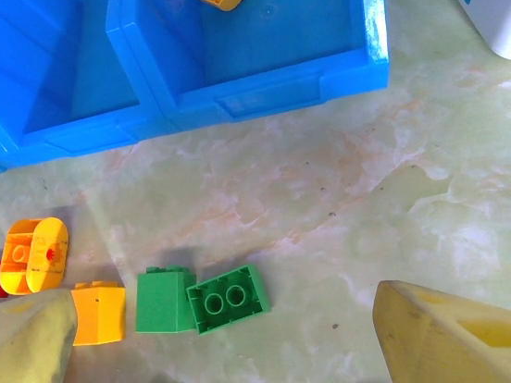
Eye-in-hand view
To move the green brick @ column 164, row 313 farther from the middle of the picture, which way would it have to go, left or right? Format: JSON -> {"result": "left"}
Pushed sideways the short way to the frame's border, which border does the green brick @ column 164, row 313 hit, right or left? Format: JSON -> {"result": "left"}
